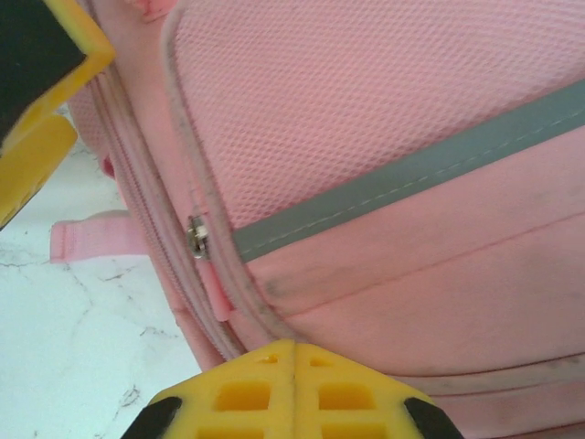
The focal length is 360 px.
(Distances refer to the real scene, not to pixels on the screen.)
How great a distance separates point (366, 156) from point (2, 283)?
0.267 m

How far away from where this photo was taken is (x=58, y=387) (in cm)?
21.3

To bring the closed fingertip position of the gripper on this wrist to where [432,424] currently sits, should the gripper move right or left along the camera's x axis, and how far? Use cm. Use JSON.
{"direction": "right", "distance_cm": 2.1}

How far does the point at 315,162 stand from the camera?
0.080 m

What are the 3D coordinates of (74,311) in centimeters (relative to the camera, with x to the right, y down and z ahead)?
(-13.8, 5.8, 22.2)

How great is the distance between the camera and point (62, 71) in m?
0.075

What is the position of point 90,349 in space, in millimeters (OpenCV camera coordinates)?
(-124, 79, 215)

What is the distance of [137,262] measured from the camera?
0.223m

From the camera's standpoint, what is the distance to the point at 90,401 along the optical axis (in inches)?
8.21

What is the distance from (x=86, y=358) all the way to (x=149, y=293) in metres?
0.054

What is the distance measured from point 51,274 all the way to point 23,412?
0.269ft

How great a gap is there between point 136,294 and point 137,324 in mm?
18

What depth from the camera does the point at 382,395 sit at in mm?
65

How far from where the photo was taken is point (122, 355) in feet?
0.693

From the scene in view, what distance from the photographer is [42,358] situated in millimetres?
219

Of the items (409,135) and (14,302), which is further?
(14,302)

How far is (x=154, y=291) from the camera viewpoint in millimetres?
217

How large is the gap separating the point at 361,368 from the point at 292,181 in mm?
43

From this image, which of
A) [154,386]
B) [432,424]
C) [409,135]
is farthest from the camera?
[154,386]

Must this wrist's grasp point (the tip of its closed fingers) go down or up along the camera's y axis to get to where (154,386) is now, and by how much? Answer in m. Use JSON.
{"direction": "down", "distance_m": 0.061}

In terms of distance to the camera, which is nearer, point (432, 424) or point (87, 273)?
point (432, 424)

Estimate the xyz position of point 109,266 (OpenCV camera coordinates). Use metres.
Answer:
(-0.117, 0.030, 0.224)

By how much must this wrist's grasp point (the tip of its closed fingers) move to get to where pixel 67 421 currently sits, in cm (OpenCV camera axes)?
(-13.5, 8.3, 11.5)

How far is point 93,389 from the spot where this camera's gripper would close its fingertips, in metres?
0.179

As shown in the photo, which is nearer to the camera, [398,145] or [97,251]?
[398,145]

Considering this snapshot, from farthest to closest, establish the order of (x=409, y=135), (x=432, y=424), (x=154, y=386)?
1. (x=154, y=386)
2. (x=409, y=135)
3. (x=432, y=424)

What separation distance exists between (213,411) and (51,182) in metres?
0.246
